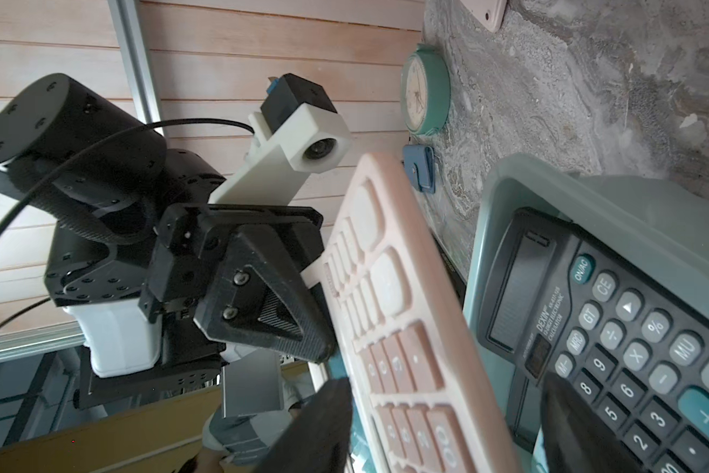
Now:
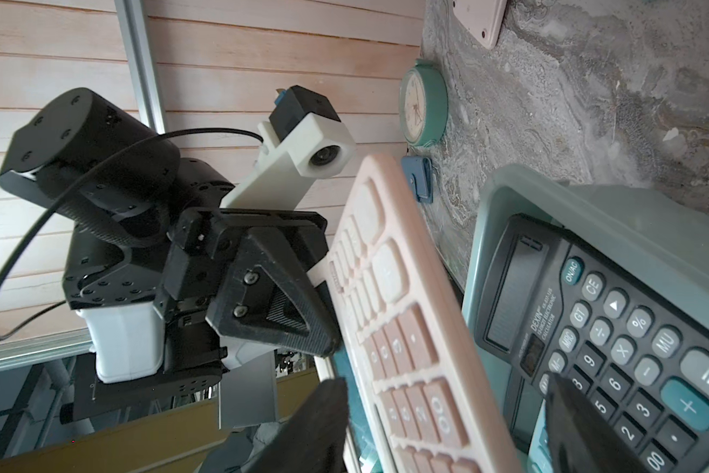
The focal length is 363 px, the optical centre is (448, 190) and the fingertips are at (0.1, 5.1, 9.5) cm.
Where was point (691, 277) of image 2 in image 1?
out of view
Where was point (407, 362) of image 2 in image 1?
[408, 382]
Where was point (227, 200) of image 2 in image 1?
[216, 195]
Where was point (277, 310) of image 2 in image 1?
[268, 311]
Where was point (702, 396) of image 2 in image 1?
out of view
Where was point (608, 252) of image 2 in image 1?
[621, 250]
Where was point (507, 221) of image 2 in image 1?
[512, 215]
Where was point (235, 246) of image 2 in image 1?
[224, 245]
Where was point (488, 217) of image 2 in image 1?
[491, 210]
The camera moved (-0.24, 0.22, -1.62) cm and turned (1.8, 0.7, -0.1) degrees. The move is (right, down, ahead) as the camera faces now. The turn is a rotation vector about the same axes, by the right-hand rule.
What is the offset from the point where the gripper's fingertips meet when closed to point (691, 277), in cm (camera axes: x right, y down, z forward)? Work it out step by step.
Same point in image 1: out of view, so can't triangulate
Depth: about 13.2 cm
Right of the camera: about 8.9 cm
Down from the camera: about 3.0 cm
Offset = (right, down, depth) - fingertips = (8.9, 3.0, 13.2) - (0.1, 5.1, 9.5) = (8.8, -2.1, 3.7) cm
Would closing now pinch that exact spot? no
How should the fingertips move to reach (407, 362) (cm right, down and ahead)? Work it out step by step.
Same point in image 1: (408, 382)
Lens distortion: small
Corrected for the turn = (408, 382) rotated by (-1.8, -0.7, 0.1) degrees = (402, 397)
Parallax in y = 397 - 362 = 35 px
Pixels from centre = 397 - 190 = 207 px
Depth = (focal length * move down - pixels from centre * move ahead) / parallax = (363 * 0.22 - 207 * (-1.62)) / 35 = (79.86 - (-335.34)) / 35 = 415.2 / 35 = 11.9 cm
Right of the camera: about -1.4 cm
Down from the camera: about 5.3 cm
Offset = (right, down, depth) - fingertips = (-1.4, 5.3, 11.9) - (0.1, 5.1, 9.5) = (-1.5, 0.2, 2.4) cm
Would closing now pinch that exact spot? no
